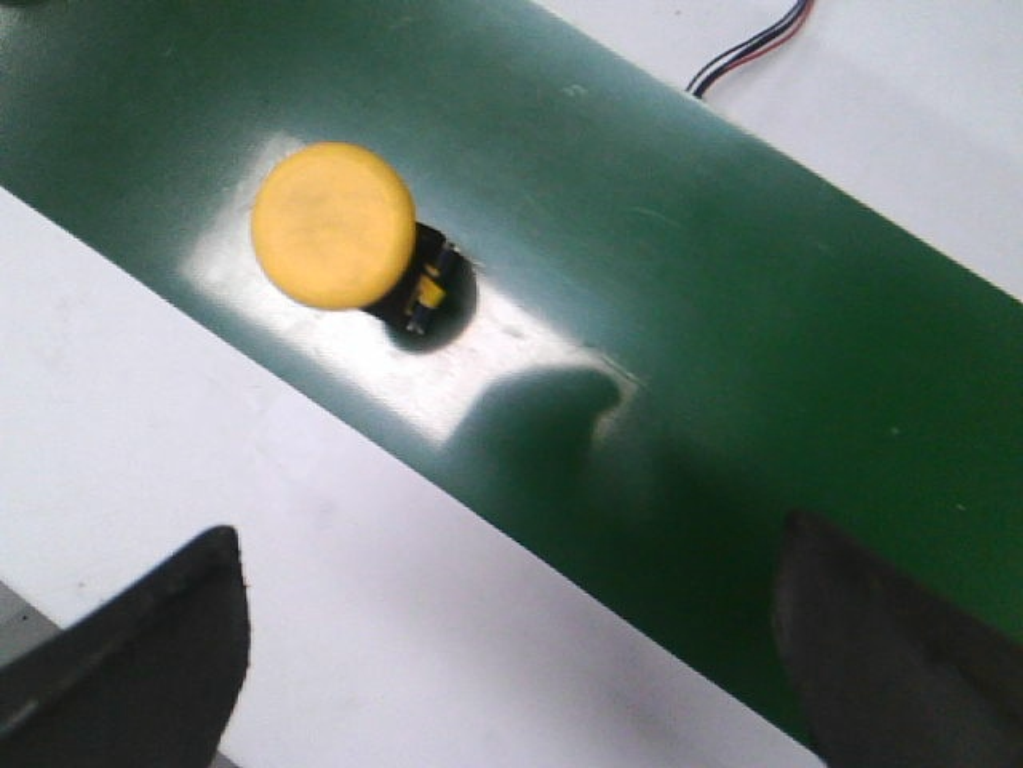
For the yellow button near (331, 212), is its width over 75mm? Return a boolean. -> False
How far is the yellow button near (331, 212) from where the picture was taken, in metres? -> 0.152m from the camera.
